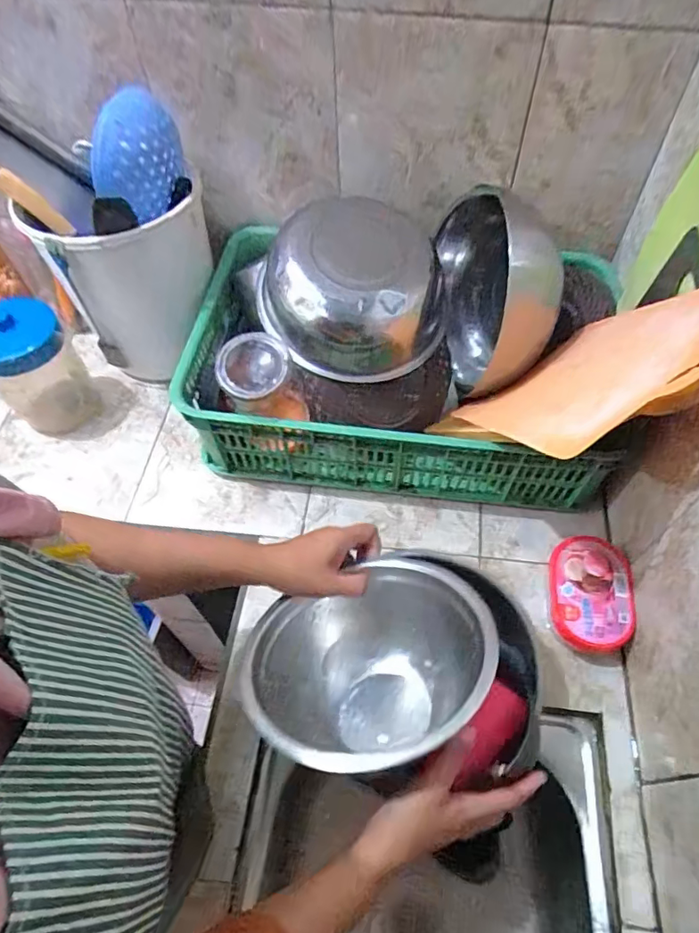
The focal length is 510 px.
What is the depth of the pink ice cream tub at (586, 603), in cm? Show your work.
Edges: (591, 536), (591, 655)
Real span ≈ 15.2 cm
Span in pixels = 655 - 536 = 119 px
Distance from the camera = focal length · real span / span in pixels = 510 · 15.2 / 119 = 65.1 cm
